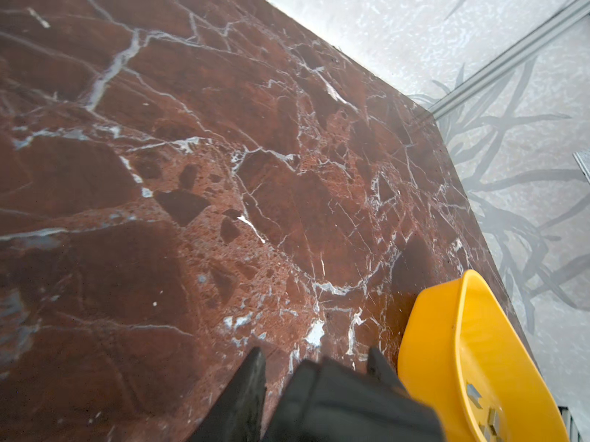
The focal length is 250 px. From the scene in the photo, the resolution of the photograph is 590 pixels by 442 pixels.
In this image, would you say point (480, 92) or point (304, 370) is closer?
point (304, 370)

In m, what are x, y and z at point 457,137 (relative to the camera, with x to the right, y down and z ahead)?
(0.454, -0.218, 0.657)

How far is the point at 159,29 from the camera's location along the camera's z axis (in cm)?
20.6

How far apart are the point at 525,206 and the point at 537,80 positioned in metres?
0.271

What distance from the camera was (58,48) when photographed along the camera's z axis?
6.26 inches

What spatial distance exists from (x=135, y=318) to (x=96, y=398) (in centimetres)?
3.2

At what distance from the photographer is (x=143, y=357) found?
0.132 m

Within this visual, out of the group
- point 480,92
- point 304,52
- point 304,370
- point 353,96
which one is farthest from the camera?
point 480,92

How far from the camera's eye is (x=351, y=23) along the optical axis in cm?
41.2

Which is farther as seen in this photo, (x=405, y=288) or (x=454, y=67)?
(x=454, y=67)

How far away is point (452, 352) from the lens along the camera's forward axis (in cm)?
18.5

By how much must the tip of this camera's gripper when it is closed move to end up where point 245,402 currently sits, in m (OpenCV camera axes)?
(-0.021, -0.002, -0.022)

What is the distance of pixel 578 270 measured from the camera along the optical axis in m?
0.481

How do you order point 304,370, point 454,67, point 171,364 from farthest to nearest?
point 454,67 → point 171,364 → point 304,370

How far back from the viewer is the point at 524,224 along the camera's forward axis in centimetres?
54.7

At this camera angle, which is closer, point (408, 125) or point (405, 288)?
point (405, 288)

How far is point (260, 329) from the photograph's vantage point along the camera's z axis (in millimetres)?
170

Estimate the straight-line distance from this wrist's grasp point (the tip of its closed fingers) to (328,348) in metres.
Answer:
0.113

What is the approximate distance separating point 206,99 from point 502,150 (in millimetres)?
700

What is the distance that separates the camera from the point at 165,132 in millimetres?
179

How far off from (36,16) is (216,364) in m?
0.217

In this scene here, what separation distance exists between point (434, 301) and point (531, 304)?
51.7cm

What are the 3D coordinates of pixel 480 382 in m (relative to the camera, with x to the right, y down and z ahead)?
(0.244, 0.198, 0.306)

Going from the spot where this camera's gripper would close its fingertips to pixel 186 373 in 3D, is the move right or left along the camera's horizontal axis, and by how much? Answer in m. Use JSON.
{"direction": "left", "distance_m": 0.065}

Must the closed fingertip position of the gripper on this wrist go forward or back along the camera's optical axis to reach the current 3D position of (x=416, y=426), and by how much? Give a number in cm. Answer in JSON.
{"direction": "back", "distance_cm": 3.7}

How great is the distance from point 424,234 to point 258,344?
0.303 meters

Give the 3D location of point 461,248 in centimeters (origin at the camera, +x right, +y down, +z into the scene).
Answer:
(31.0, 4.7, 43.8)
